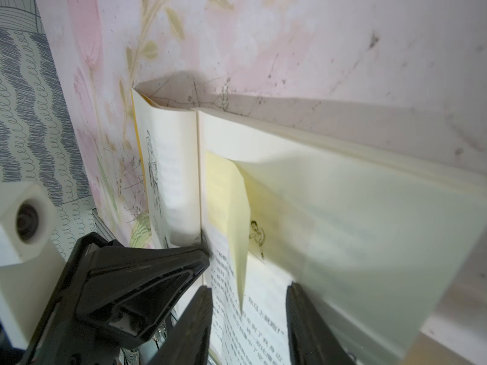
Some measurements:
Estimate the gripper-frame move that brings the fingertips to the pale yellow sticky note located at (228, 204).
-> Left: 1.3 cm, then up: 1.7 cm, then forward: 4.6 cm
